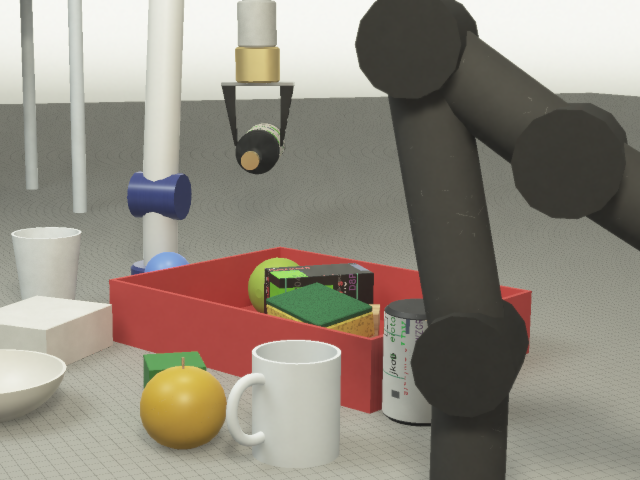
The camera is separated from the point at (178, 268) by 1.46 m.
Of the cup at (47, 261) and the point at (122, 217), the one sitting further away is the point at (122, 217).
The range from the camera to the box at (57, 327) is 1.27 m.
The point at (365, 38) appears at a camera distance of 0.76 m.
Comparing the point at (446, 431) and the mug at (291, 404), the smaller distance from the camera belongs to the point at (446, 431).
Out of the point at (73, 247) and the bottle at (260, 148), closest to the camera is the point at (73, 247).
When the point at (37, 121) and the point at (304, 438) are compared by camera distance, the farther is the point at (37, 121).
